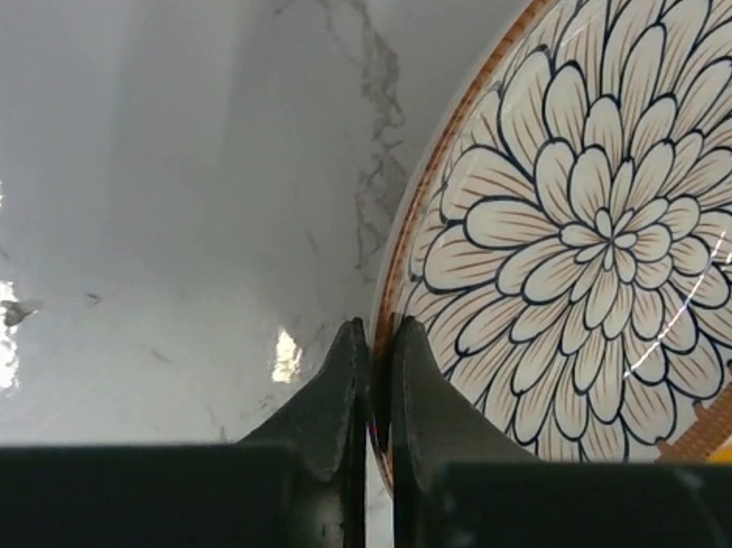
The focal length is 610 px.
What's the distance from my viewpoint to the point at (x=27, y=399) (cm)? The camera is 15.1 cm from the point at (x=27, y=399).
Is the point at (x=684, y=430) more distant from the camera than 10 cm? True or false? True.
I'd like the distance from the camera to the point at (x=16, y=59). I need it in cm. Its depth is about 12.3 cm.
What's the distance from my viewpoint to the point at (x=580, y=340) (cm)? It's about 20.9 cm away.
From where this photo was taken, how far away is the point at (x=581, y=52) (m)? Roughly 0.157 m.
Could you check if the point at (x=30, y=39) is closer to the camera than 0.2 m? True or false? True.
